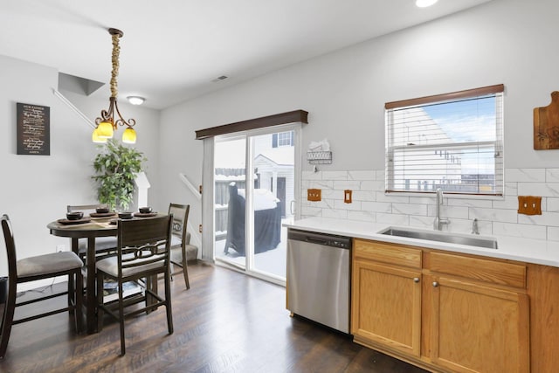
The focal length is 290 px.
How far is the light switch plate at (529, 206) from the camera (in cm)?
201.4
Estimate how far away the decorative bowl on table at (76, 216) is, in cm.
254.3
